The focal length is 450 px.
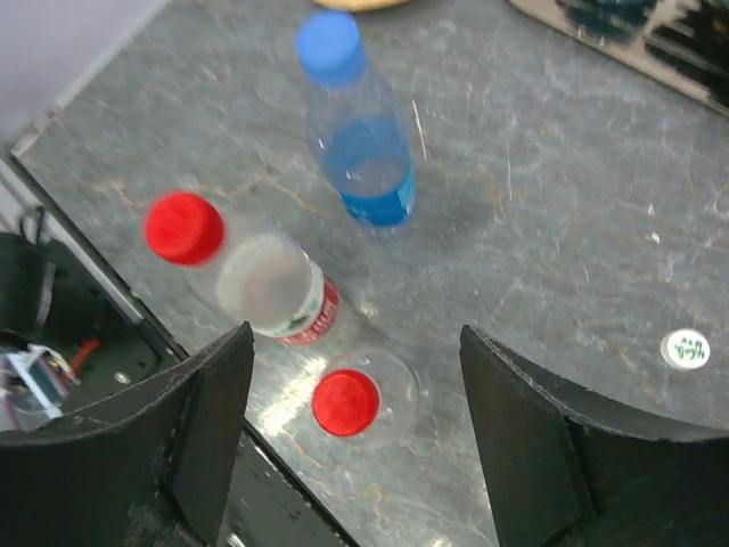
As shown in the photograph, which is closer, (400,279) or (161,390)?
(161,390)

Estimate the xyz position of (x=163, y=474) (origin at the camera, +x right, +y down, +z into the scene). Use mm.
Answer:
(-37, 37, 81)

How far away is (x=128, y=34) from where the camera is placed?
0.550 m

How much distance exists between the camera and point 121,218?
0.475m

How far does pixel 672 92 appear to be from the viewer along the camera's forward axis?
0.402m

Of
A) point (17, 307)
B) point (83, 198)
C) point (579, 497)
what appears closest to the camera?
point (579, 497)

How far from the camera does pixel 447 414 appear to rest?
0.365 meters

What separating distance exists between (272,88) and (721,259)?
452 millimetres

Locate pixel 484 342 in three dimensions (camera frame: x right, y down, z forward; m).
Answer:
(0.034, 0.019, 0.124)

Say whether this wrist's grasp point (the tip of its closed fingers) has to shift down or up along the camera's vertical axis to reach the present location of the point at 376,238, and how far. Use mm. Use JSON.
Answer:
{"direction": "up", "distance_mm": 54}

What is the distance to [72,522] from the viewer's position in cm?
5.9

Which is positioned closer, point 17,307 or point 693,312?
point 17,307

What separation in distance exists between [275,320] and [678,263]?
32.9 cm

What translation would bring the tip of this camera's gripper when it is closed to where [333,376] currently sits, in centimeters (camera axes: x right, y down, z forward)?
(-1.2, 2.8, 6.5)

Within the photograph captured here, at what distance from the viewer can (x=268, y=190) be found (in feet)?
1.480

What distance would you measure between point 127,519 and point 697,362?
1.290ft

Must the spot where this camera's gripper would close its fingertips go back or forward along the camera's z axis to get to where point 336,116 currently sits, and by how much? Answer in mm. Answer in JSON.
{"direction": "forward", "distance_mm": 94}

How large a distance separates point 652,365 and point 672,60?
0.281 metres

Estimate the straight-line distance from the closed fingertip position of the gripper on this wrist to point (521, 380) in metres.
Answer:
0.064

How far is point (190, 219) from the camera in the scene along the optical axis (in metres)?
0.190

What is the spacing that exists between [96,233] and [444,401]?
1.310 ft

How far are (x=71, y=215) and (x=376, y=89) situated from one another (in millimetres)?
411

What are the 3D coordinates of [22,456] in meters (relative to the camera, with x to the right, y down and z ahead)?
(-0.037, 0.020, 0.048)

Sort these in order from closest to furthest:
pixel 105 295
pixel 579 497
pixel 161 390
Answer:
1. pixel 579 497
2. pixel 161 390
3. pixel 105 295

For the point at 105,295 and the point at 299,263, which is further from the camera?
the point at 105,295

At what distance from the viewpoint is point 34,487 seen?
1.98 inches

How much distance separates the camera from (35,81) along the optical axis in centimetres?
55.2
